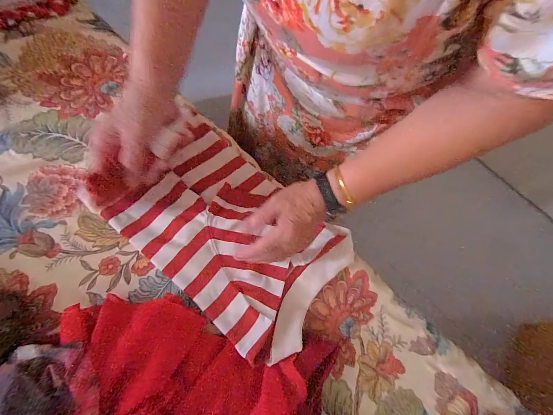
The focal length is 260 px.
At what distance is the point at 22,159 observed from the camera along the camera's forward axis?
399 millimetres

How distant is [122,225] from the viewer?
39.2 centimetres

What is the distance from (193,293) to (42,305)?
191mm

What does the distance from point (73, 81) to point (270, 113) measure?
0.36 m

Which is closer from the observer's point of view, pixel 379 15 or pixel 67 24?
pixel 379 15

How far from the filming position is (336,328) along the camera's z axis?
40.6 centimetres

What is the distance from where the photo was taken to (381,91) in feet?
0.98

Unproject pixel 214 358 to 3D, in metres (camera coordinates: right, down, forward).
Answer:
(-0.084, 0.204, 0.351)

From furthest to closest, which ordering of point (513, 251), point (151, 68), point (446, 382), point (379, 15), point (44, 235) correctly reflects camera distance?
point (513, 251)
point (446, 382)
point (44, 235)
point (151, 68)
point (379, 15)

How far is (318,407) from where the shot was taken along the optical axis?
348mm

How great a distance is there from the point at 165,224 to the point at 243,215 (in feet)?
0.40

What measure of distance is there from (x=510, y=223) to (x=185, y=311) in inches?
42.75

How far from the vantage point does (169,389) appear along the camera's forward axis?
317 millimetres

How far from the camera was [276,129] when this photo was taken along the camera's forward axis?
551 mm

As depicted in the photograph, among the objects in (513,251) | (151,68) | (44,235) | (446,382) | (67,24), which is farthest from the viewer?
(513,251)

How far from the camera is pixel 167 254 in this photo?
388 mm

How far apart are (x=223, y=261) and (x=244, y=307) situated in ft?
0.24

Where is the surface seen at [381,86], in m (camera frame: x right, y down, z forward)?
(0.118, -0.136, 0.291)

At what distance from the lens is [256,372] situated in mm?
347

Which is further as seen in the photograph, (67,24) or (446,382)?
(67,24)

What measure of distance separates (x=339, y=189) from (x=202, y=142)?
0.879 feet

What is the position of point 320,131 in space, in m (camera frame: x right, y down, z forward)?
(0.081, -0.140, 0.478)

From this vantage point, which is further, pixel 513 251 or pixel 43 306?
pixel 513 251
